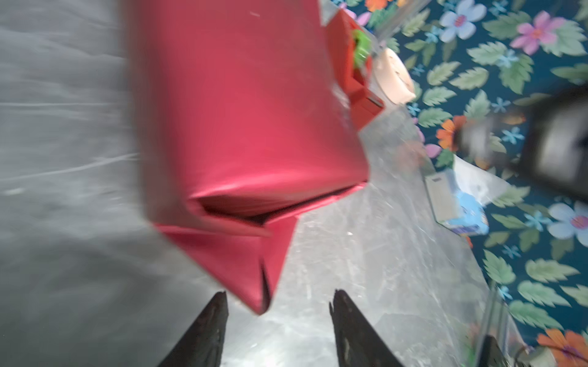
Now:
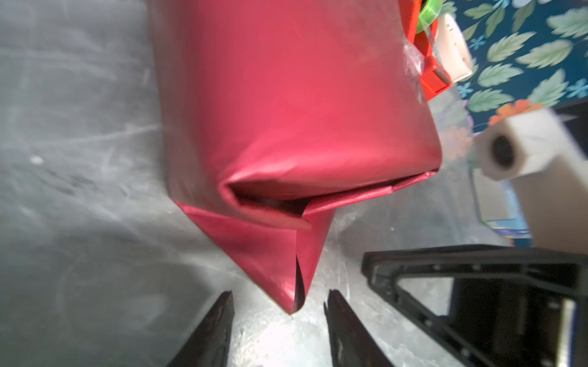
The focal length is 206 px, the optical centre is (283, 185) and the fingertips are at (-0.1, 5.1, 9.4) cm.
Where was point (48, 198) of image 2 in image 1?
[24, 223]
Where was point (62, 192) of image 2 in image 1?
[36, 218]
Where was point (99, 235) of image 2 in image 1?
[71, 252]
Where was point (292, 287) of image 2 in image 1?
[258, 290]
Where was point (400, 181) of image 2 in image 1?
[341, 191]
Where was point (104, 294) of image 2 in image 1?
[77, 304]
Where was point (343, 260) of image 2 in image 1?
[303, 263]
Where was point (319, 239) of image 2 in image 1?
[283, 247]
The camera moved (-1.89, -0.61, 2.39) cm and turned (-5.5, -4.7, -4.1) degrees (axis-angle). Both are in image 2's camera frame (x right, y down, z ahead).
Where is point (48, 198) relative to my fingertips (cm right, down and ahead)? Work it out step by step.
Same point in image 1: (24, 223)
Lens distortion: small
Without the rotation = (24, 223) rotated by (5.5, 4.7, 4.1) degrees = (64, 184)
Parallax in x = 64 - 48 = 16 px
Pixels from centre = 64 - 283 = -219 px
Depth = (focal length * move right - pixels from centre * move ahead) / parallax = (206 * (-1.89) - (-219) * 2.39) / 16 = (-389.34 - (-523.41)) / 16 = 134.07 / 16 = 8.4 cm
Right of the camera = (x - centre x) * depth / focal length = (48 - 283) * 8.4 / 206 = -9.6 cm
Down from the camera = (y - centre y) * depth / focal length = (198 - 185) * 8.4 / 206 = 0.5 cm
From the fingertips = (right, down, depth) - fingertips = (-9.6, 0.5, 8.4) - (-0.1, 5.1, 9.4) = (-9.5, -4.6, -1.0) cm
If I closed now, would that point be between the fingertips? no
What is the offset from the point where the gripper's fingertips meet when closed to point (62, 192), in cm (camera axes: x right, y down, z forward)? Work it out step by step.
Same point in image 1: (36, 218)
Lens distortion: small, but non-square pixels can throw off triangulation
Estimated depth ~ 8.5 cm
Right of the camera = (x - centre x) * depth / focal length = (62 - 283) * 8.5 / 206 = -9.1 cm
Down from the camera = (y - centre y) * depth / focal length = (192 - 185) * 8.5 / 206 = 0.3 cm
From the fingertips = (right, down, depth) - fingertips = (-9.1, 0.3, 8.5) - (-0.1, 5.1, 9.4) = (-9.0, -4.8, -0.9) cm
If I closed now, would that point be between the fingertips? no
